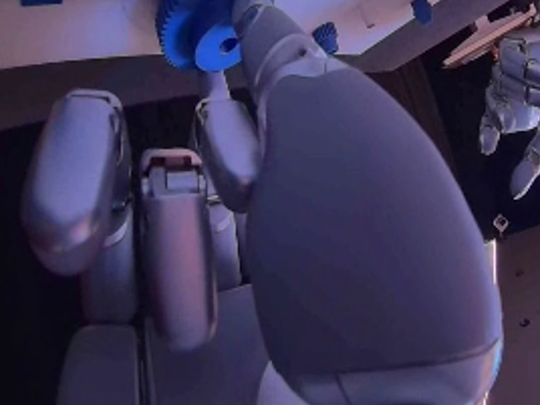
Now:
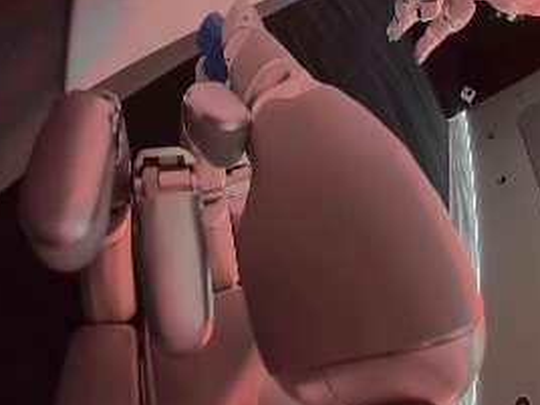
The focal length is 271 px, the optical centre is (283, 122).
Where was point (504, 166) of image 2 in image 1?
[529, 308]
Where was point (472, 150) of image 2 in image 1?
[497, 284]
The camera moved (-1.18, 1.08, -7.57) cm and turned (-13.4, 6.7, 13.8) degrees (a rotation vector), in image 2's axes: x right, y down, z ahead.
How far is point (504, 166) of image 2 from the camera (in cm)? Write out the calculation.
Same point in image 1: (529, 308)
Lens distortion: too large to triangulate
Depth by eye ≈ 175.5 cm
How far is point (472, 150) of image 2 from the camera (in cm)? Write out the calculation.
Same point in image 1: (497, 284)
Lens distortion: too large to triangulate
Depth by eye ≈ 214.0 cm
